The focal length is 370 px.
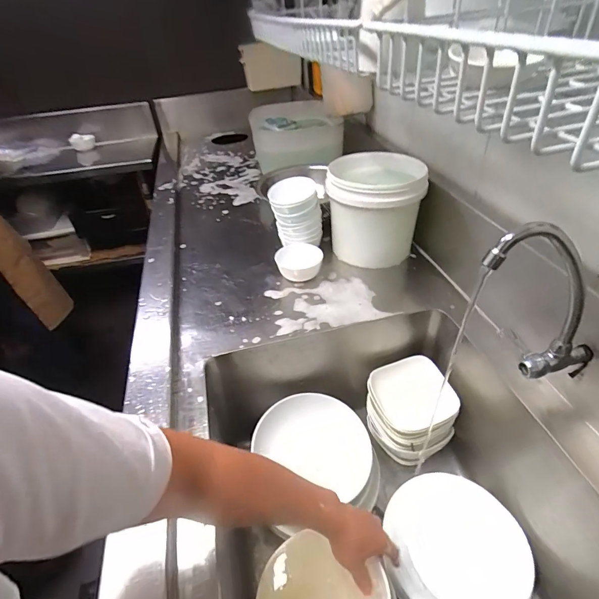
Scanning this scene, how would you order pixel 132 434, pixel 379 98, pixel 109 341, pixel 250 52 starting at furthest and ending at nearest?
pixel 109 341
pixel 250 52
pixel 379 98
pixel 132 434

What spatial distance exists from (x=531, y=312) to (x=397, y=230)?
0.307 meters

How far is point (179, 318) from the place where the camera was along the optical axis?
0.776m

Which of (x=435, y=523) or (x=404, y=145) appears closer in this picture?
(x=435, y=523)

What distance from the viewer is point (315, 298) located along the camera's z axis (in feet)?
2.624

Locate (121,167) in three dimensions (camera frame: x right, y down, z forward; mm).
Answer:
(-728, -540, 1514)

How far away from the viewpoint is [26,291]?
142.3 centimetres

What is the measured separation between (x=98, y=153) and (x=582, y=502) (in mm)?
2033

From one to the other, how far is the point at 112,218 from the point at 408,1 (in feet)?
5.385

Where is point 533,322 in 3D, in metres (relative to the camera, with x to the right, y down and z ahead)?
(0.433, 0.044, 0.686)

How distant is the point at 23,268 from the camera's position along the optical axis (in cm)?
139.0

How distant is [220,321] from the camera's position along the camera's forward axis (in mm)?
760

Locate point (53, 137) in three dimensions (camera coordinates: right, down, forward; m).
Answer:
(-1.116, -0.734, 1.680)

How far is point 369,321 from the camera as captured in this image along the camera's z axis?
74.0cm

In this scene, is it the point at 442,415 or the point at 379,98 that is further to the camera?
the point at 379,98

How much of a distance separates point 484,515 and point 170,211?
1.096m

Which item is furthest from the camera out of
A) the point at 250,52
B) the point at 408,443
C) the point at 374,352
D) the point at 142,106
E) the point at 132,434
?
the point at 142,106

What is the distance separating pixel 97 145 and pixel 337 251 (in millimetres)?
1416

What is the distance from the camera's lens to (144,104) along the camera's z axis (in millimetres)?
1685

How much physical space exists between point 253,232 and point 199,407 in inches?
24.65

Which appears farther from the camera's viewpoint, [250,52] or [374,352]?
[250,52]

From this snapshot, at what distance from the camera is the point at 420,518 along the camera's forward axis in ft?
2.184

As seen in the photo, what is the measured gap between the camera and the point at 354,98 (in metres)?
1.061
